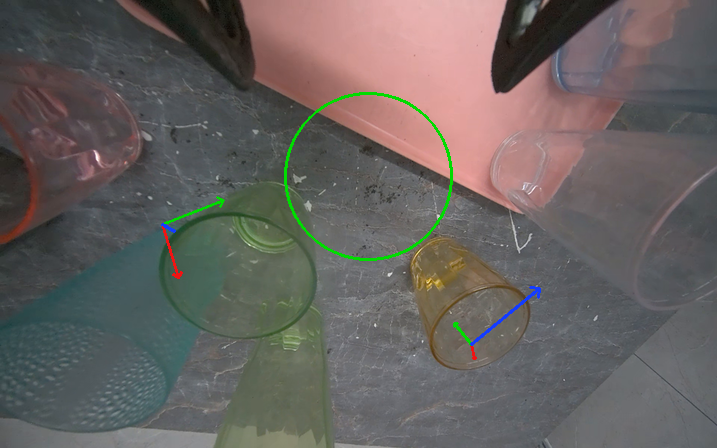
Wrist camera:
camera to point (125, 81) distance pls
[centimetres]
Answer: 17.1 centimeters.
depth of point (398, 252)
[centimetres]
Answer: 26.4 centimeters.
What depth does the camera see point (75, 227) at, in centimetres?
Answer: 20.3 centimeters.
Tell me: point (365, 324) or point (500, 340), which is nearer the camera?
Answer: Point (500, 340).
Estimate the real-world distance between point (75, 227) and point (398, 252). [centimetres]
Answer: 27.5 centimeters.
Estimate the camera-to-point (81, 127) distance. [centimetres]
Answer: 13.0 centimeters.
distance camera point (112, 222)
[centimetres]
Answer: 20.6 centimeters.
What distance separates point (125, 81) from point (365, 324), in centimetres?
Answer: 28.7 centimeters.
